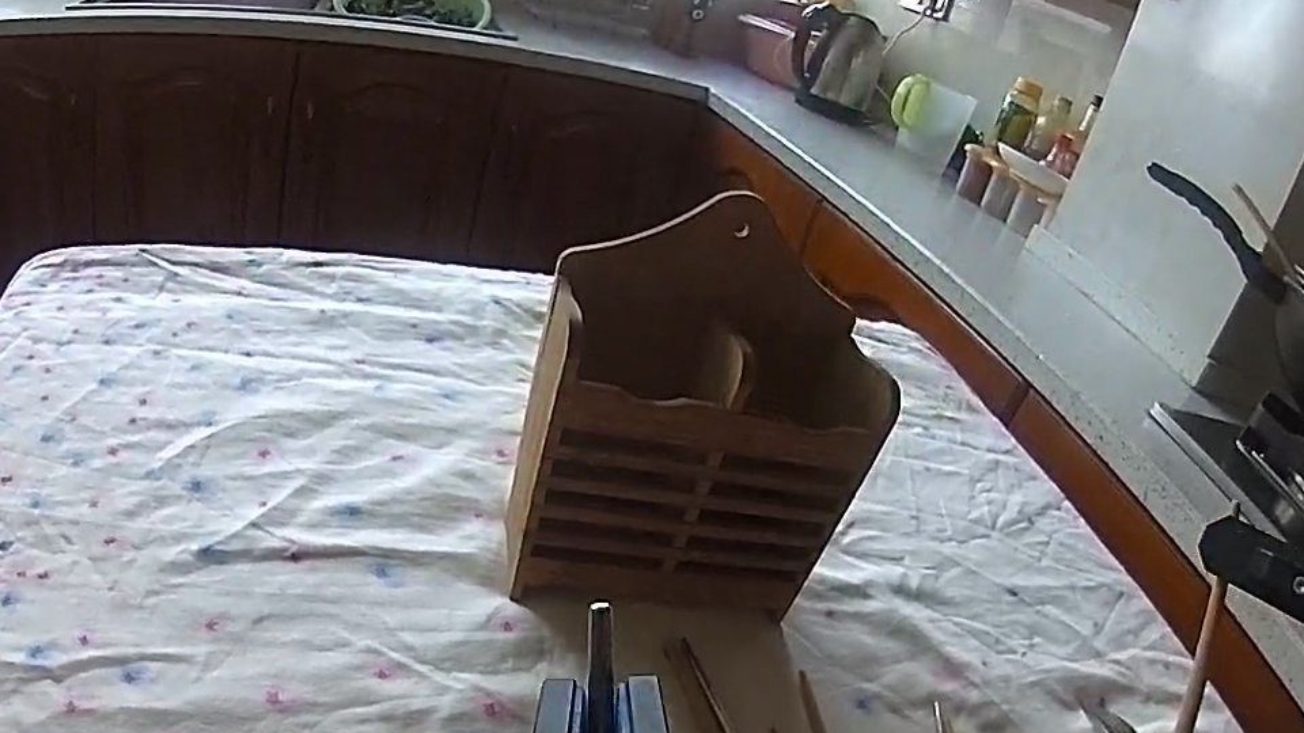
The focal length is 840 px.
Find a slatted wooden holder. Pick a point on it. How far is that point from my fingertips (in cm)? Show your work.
Where the fingertips would meet: at (587, 707), depth ≈ 13.1 cm
Slatted wooden holder: at (709, 414), depth ≈ 32.8 cm
Forward = object depth - fingertip depth = 32.8 - 13.1 = 19.7 cm
Right of the fingertips ≈ 4.8 cm
Down from the fingertips ≈ -6.4 cm
Total distance = √(forward² + right² + down²) = √(19.7² + 4.8² + (-6.4)²) = 21.3 cm
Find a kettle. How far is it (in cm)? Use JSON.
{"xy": [837, 53], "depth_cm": 142.2}
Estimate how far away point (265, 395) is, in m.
0.45
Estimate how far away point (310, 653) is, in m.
0.32
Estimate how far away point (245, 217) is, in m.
1.33
